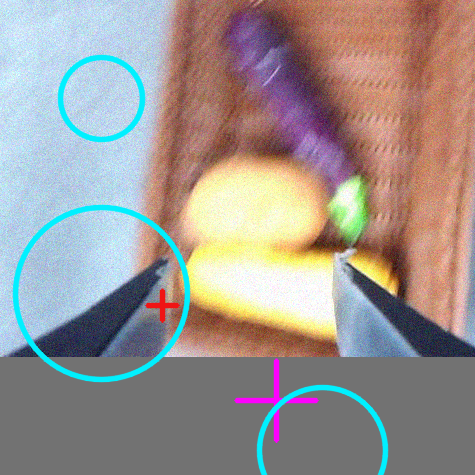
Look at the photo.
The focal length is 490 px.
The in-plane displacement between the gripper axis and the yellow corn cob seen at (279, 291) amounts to 0.5 in right and 3.8 in down.
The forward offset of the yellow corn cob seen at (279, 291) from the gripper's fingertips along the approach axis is 5.1 in.
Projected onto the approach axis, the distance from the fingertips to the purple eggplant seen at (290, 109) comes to 7.0 in.
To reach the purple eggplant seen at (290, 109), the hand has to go right.
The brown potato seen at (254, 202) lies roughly 5.8 in from the fingertips.
